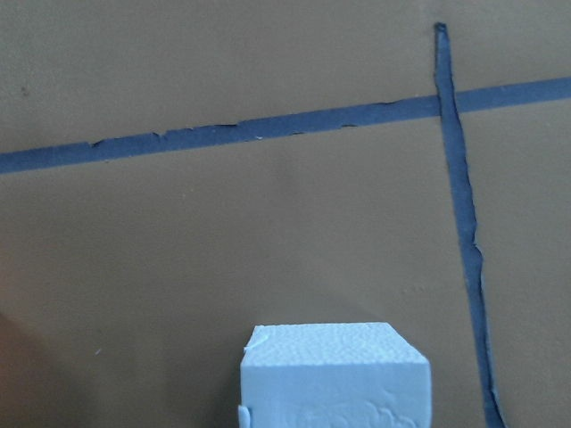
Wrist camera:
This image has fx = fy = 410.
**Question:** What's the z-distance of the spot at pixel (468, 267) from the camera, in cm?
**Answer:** 19 cm.

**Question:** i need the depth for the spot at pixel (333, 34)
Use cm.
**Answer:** 19 cm.

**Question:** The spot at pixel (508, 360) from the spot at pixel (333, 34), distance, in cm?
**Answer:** 17 cm.

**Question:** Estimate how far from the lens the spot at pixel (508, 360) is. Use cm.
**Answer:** 19 cm.

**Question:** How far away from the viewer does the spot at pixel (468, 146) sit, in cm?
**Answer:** 20 cm.

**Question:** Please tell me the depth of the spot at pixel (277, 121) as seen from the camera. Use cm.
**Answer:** 19 cm.

